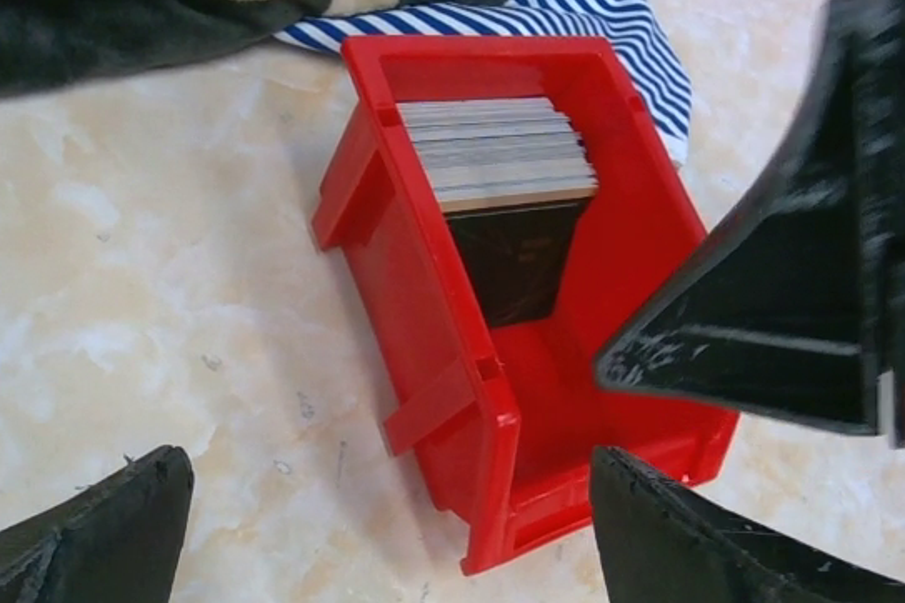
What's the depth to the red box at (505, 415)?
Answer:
20.7 cm
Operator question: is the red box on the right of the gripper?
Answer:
yes
